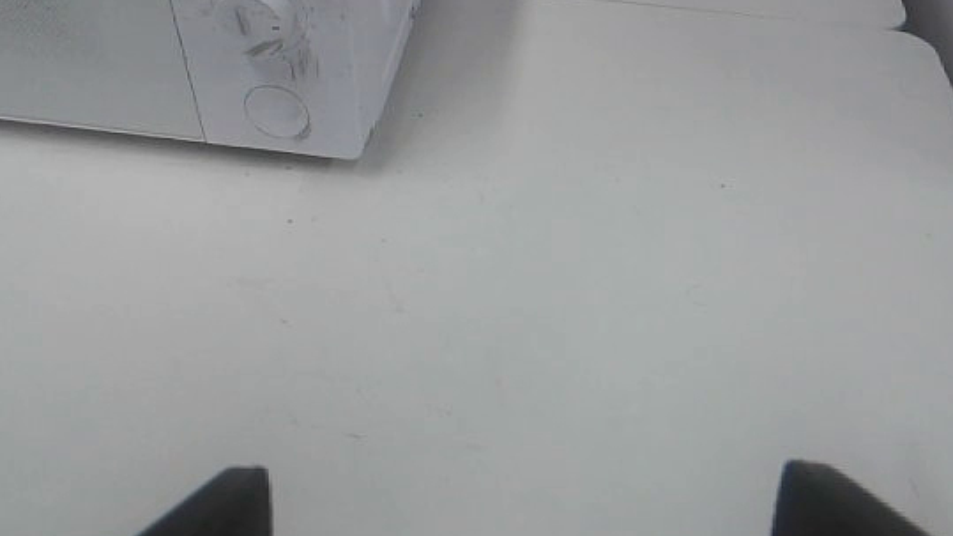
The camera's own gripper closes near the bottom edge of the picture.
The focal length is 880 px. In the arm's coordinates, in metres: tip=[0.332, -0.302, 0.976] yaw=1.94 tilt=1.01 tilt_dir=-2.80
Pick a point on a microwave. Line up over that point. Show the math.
Microwave: at (234, 27)
Where the gripper would land: below the image
Gap right in the image ≈ -0.130 m
Gap up in the image ≈ 0.330 m
Image right, in the arm's axes = (cos(yaw), sin(yaw)) = (cos(1.94), sin(1.94)) = (-0.361, 0.933)
Image up, in the arm's axes = (-sin(yaw), cos(yaw)) = (-0.933, -0.361)
Move = gap right * image right + gap up * image up = -0.130 * (-0.361, 0.933) + 0.330 * (-0.933, -0.361) = (-0.261, -0.240) m
Target = tip + move = (0.332, -0.302) + (-0.261, -0.240) = (0.071, -0.542) m
Length of the move = sqrt((-0.261)^2 + (-0.240)^2) = 0.355 m
Already lined up (within 0.02 m)? 0.355 >= 0.02, so no
